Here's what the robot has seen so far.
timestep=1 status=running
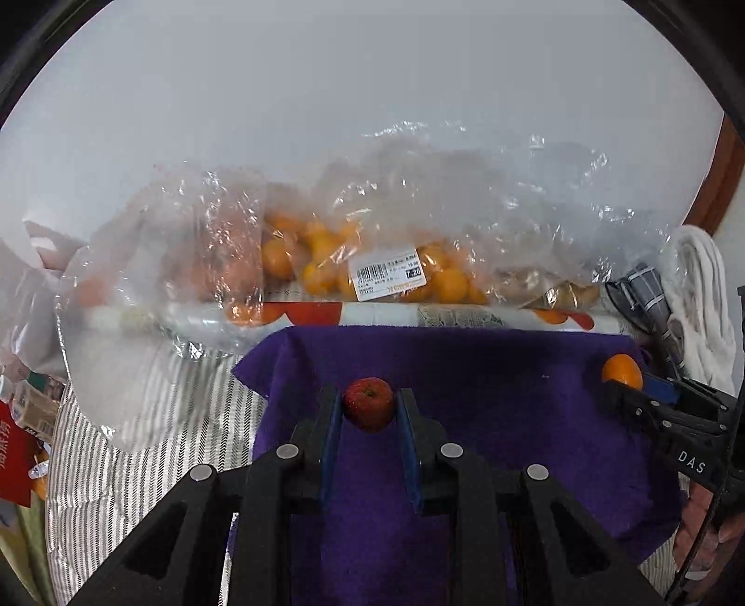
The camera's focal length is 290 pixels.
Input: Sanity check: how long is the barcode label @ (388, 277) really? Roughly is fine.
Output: 6 centimetres.
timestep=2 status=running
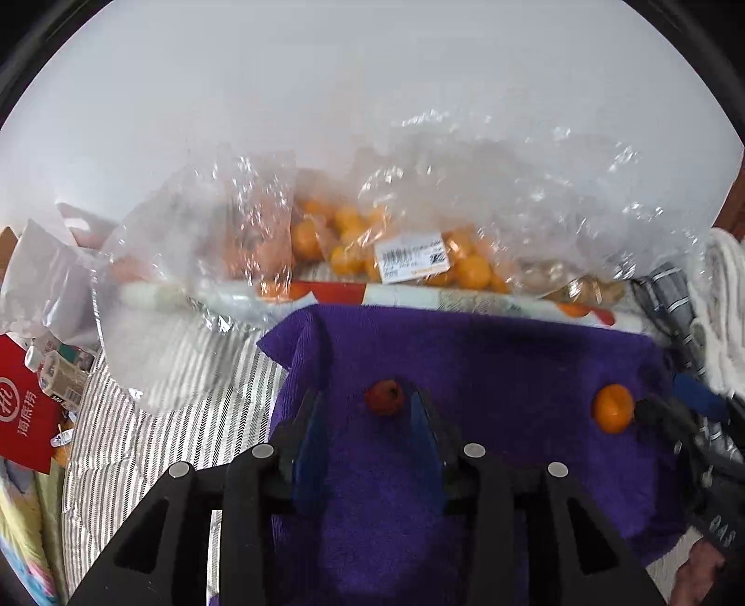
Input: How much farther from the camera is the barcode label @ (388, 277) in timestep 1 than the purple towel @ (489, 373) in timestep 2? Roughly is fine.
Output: 3 centimetres.
